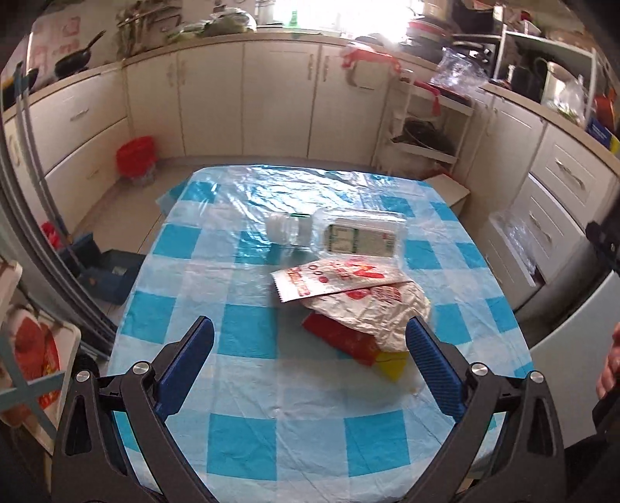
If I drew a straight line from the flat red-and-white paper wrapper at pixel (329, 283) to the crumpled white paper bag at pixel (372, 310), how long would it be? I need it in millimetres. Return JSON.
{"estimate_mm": 49}
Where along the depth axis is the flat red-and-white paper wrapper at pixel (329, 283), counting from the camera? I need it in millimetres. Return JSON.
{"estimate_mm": 225}
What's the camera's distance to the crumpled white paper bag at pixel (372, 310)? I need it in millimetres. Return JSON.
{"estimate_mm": 199}
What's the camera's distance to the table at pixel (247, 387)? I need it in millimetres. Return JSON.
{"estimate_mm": 176}
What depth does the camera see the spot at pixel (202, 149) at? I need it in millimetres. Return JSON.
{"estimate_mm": 1201}
